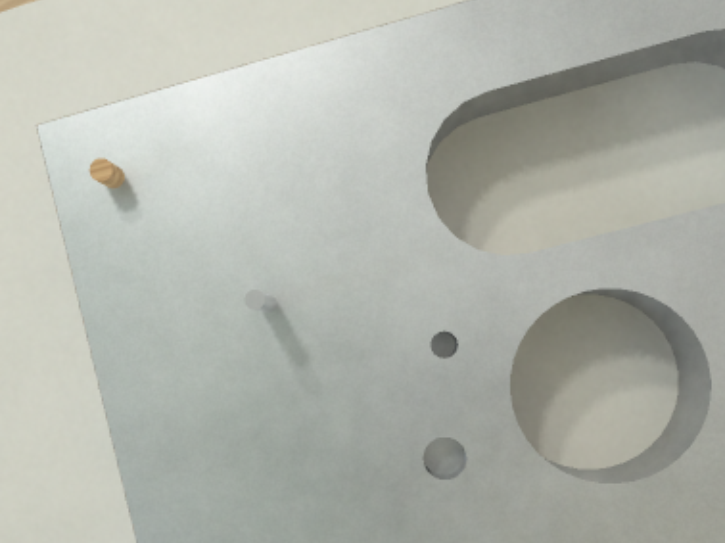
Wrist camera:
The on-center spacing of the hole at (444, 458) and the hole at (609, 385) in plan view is 4.6 centimetres.
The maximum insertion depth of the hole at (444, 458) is 0.9 centimetres.
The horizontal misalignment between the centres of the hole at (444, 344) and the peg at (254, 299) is 4.7 centimetres.
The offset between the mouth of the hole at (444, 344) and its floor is 1.4 centimetres.
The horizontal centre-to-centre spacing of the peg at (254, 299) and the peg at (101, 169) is 5.5 centimetres.
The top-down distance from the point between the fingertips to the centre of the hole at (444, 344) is 5.3 centimetres.
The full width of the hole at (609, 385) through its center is 5.0 centimetres.
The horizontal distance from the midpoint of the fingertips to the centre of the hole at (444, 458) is 2.8 centimetres.
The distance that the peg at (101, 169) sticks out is 1.0 centimetres.
